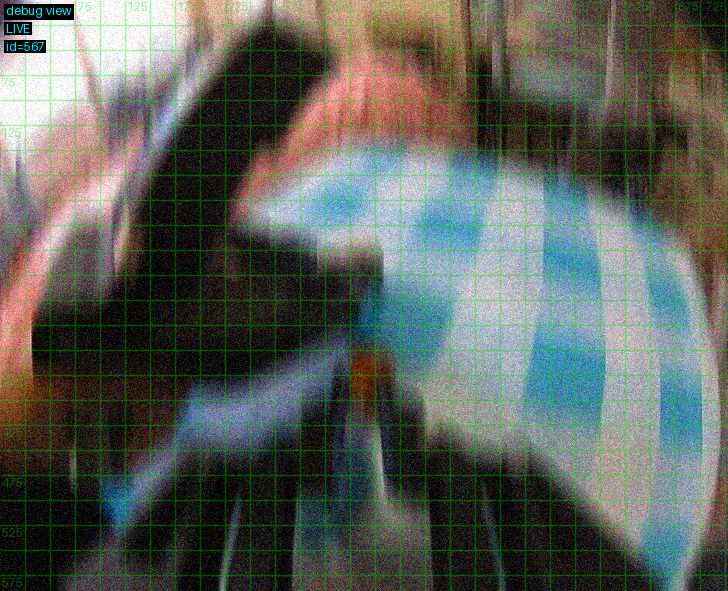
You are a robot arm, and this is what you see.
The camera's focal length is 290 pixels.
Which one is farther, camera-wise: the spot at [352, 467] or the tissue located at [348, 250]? tissue located at [348, 250]
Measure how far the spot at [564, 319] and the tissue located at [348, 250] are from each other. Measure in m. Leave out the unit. 0.150
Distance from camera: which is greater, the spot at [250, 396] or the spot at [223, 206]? spot at [250, 396]
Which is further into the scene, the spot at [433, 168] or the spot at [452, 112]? spot at [452, 112]
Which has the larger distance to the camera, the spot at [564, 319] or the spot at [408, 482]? spot at [564, 319]
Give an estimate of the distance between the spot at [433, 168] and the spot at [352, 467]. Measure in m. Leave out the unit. 0.308
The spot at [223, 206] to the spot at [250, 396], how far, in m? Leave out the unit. 0.130
